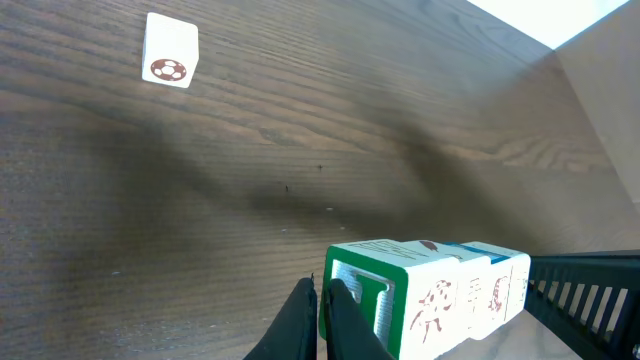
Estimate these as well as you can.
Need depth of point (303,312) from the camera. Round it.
Roughly 7 cm.
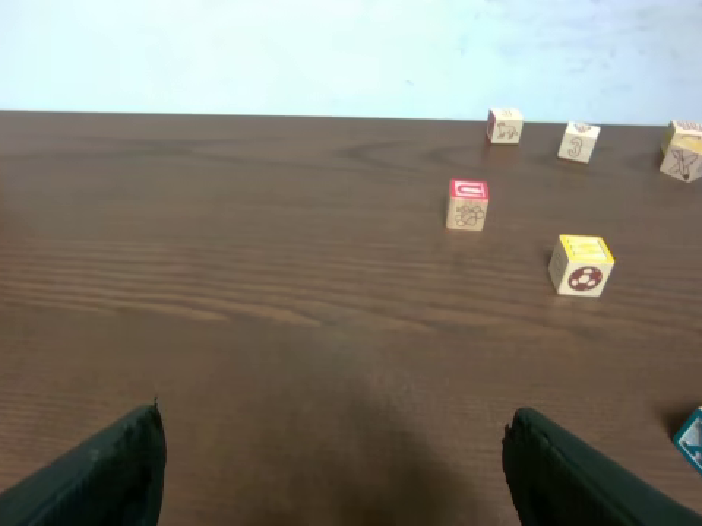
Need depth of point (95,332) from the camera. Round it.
Roughly 30 cm.
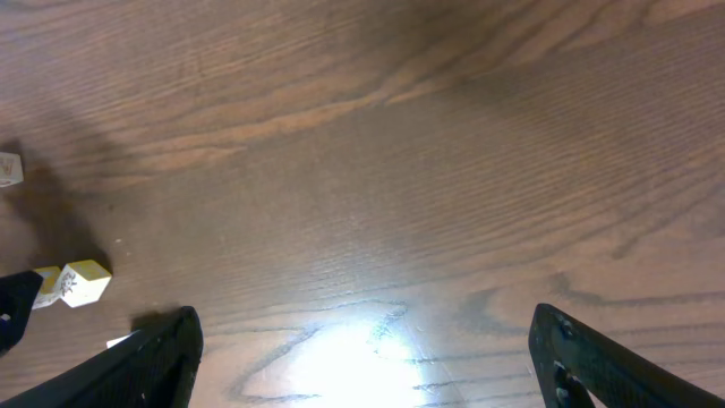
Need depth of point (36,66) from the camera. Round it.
Roughly 40 cm.
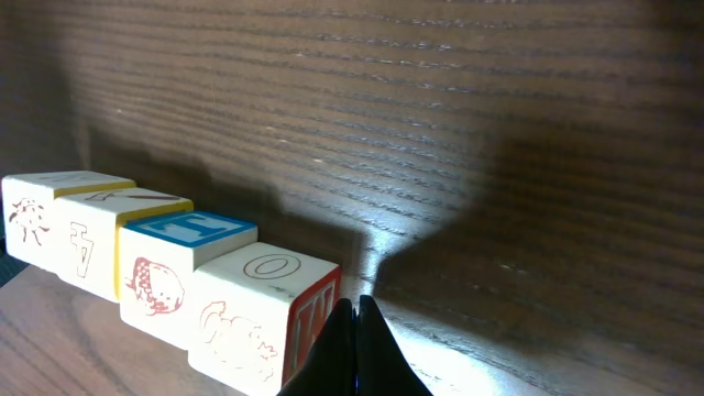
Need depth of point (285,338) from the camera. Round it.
Roughly 8 cm.
